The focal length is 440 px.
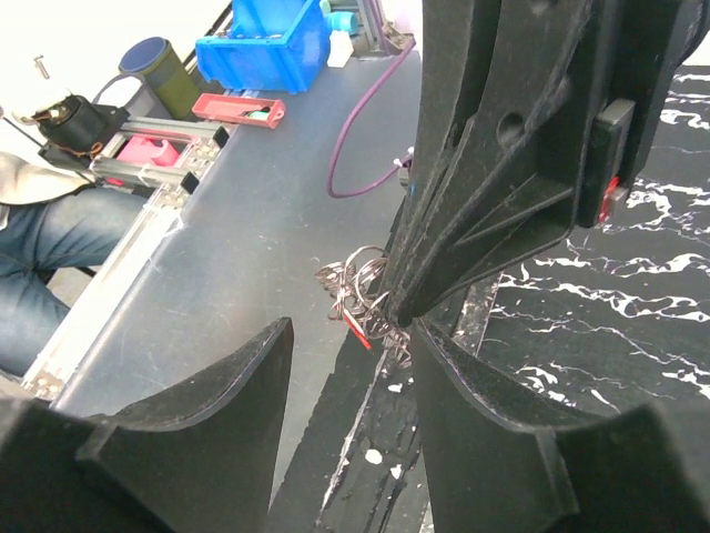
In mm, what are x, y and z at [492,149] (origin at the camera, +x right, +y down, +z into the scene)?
(40, -36, 128)

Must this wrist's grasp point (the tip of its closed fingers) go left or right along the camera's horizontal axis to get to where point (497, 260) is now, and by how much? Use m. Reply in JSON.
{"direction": "right", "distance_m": 0.056}

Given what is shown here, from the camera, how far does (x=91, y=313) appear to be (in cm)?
69.1

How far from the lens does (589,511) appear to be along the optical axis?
44 millimetres

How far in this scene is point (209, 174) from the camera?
0.773 meters

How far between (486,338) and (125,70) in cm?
228.2

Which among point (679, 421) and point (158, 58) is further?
point (158, 58)

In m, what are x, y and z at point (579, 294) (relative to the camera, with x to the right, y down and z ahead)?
(0.250, 0.026, 0.482)

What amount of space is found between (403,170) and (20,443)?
632mm

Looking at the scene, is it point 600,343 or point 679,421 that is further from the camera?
point 600,343

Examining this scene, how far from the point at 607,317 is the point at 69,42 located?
8.686 ft

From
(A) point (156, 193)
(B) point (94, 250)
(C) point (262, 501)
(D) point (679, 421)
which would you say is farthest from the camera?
(B) point (94, 250)

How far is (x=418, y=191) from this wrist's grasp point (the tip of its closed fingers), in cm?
5.2

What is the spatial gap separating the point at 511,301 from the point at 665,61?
1.334ft

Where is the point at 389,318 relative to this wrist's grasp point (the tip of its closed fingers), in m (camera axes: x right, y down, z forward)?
(0.014, -0.002, 0.012)

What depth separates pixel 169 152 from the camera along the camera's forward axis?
816 mm

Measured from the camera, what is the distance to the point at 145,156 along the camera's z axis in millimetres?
830

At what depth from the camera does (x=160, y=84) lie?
207.2cm

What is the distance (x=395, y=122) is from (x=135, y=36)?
2315 mm

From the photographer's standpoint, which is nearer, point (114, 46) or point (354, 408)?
point (354, 408)

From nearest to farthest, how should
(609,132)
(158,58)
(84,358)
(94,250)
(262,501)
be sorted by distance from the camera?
(262,501)
(609,132)
(84,358)
(94,250)
(158,58)

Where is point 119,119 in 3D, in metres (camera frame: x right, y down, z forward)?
(-0.490, -0.314, 0.893)

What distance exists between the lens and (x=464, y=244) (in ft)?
0.496

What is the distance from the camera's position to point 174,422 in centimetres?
6.3

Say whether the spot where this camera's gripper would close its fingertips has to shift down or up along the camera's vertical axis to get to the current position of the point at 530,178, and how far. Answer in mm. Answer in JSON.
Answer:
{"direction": "up", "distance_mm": 53}

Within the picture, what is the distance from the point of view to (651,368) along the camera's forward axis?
0.426 metres

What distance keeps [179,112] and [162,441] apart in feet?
7.979
